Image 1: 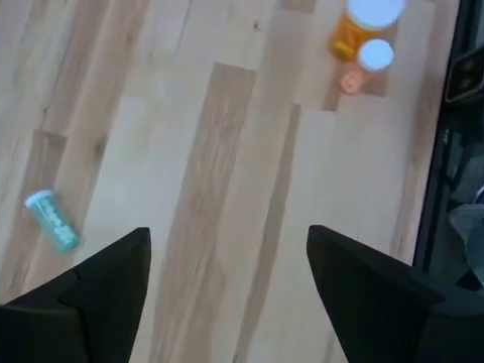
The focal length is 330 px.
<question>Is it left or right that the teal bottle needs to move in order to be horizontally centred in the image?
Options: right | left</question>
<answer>right</answer>
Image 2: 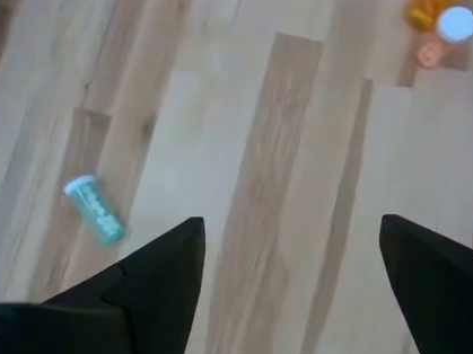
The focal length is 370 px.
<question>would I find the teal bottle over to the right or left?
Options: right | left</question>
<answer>left</answer>
